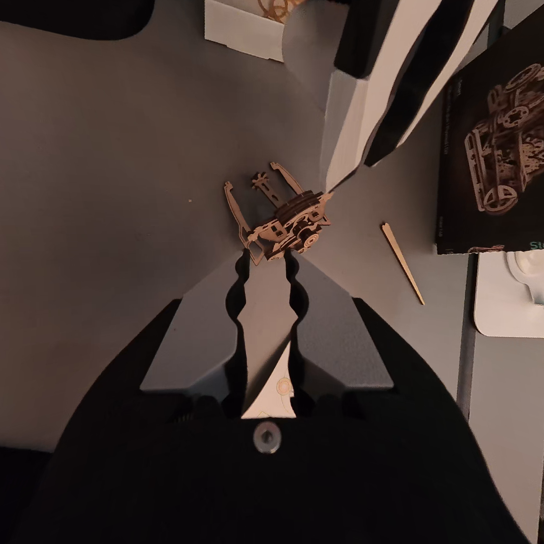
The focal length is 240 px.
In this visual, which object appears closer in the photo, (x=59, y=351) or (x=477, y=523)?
(x=477, y=523)

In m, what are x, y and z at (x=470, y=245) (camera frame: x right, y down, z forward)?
(0.198, -0.026, 0.239)

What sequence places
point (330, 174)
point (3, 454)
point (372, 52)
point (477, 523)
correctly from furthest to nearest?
point (3, 454) > point (330, 174) > point (372, 52) > point (477, 523)

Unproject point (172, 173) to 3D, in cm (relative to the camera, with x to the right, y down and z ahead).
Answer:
(-8.3, -8.2, 19.8)

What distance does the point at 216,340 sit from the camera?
0.253 ft

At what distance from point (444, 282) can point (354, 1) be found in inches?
11.54

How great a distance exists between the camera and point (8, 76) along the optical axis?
16.6cm

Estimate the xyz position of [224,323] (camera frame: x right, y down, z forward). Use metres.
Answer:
(-0.017, 0.018, 0.083)

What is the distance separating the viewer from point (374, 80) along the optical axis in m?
0.08

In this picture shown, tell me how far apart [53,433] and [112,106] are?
252 mm

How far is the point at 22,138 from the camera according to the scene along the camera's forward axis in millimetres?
169

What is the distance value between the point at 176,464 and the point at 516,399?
461 millimetres

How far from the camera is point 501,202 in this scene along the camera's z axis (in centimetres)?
21.5

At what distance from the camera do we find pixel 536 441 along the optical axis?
33.5 centimetres

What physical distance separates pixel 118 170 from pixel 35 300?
0.11 metres

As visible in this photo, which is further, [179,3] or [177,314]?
[179,3]

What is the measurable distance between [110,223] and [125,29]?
0.15 metres

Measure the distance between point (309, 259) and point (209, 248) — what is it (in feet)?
0.31

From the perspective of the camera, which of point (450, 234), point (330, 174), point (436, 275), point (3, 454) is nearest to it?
point (330, 174)

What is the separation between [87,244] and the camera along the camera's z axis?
0.18m

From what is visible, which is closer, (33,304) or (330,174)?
(330,174)

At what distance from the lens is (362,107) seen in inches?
3.59

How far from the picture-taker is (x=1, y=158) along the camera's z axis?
6.53 inches
